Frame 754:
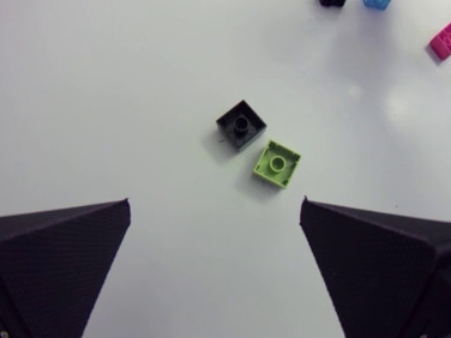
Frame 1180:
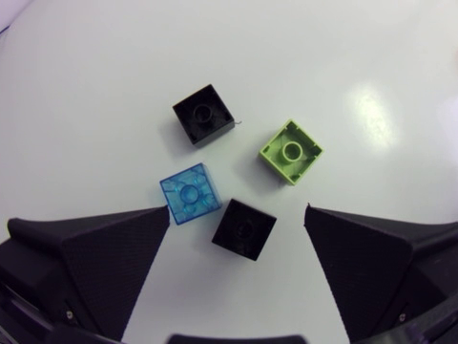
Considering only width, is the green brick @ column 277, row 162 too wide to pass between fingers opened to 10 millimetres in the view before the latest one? Yes
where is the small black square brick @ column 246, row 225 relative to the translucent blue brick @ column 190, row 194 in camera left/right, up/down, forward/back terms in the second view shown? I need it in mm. Right by 35 millimetres, then down by 19 millimetres, then back by 3 millimetres
